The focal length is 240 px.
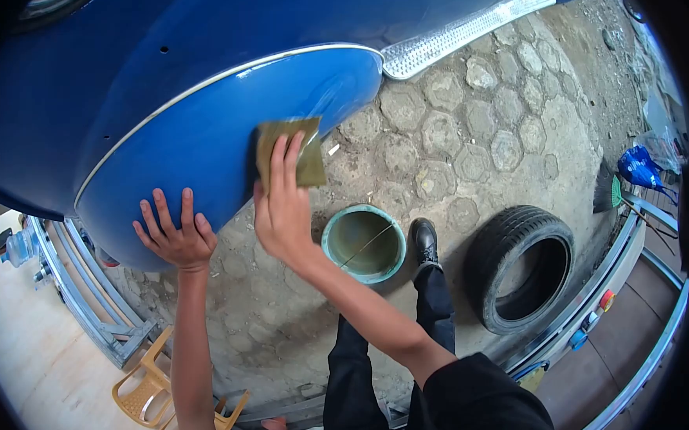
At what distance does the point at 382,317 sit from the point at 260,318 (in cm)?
113.9

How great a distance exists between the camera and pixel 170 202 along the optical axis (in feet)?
0.777

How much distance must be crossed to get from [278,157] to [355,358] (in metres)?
0.686

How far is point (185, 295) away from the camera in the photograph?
0.295 meters

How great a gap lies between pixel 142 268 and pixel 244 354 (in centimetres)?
90.1

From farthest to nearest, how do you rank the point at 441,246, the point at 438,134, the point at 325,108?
the point at 441,246
the point at 438,134
the point at 325,108

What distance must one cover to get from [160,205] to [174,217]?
2.9cm

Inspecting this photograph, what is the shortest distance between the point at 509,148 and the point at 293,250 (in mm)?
1067

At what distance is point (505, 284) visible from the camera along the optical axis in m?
1.083

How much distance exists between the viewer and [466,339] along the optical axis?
1.219 metres

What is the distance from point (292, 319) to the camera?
3.973 feet

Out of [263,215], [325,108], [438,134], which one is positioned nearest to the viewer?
[263,215]

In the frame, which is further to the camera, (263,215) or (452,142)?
(452,142)

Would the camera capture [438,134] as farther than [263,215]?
Yes

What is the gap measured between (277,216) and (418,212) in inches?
31.76

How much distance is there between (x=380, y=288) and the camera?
1052 mm

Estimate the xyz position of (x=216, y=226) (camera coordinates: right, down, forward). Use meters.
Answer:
(-0.200, 0.017, 0.340)

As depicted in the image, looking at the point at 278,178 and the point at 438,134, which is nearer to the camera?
the point at 278,178

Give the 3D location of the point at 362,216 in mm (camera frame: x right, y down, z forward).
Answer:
(74, 6, 1000)

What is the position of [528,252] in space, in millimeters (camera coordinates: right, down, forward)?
(1015, 203, 1023)

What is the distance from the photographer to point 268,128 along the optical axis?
26.0 cm

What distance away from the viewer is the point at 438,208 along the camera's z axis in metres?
0.989

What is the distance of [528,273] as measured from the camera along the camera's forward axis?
3.535ft
